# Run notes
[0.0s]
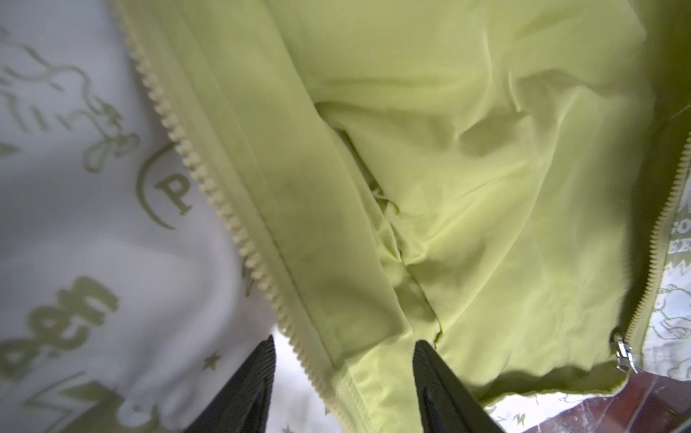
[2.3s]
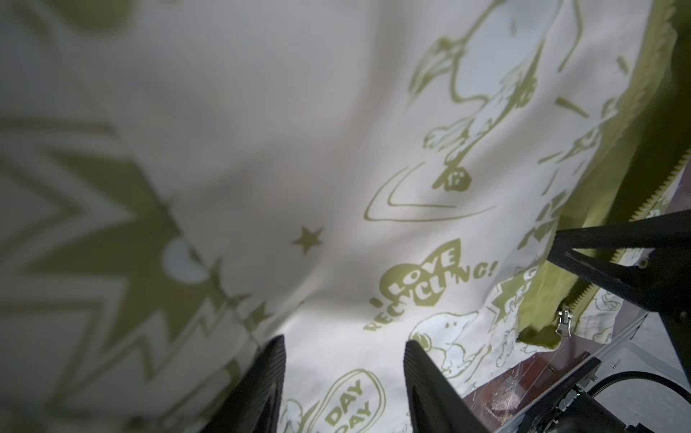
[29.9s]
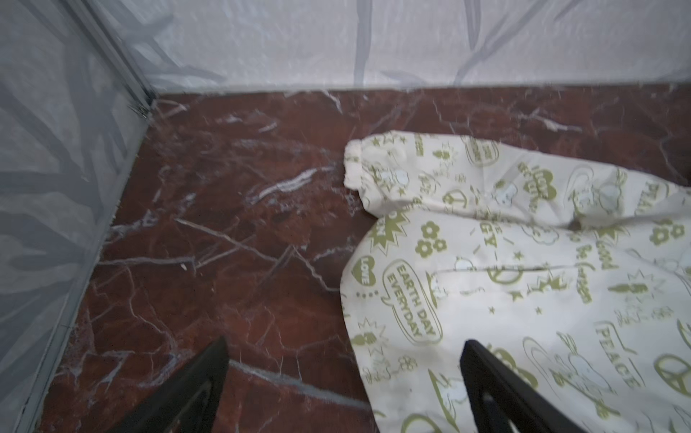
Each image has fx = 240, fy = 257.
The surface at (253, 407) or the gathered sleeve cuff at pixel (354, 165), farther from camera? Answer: the gathered sleeve cuff at pixel (354, 165)
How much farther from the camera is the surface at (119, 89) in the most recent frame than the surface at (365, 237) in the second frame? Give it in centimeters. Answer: 31.3 centimetres
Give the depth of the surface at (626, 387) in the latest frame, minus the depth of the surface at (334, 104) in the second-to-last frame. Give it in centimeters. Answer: 13.7 centimetres
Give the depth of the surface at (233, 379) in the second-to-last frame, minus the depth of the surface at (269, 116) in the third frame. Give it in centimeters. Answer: -31.7 centimetres
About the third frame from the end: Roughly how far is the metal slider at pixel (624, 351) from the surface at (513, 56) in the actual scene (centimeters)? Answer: approximately 25.0 centimetres
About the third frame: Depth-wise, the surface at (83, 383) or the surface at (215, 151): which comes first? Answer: the surface at (83, 383)
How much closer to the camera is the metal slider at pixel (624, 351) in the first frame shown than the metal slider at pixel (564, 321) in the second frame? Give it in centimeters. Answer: 3.2 centimetres
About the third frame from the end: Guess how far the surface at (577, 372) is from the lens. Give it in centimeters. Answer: approximately 19.7 centimetres
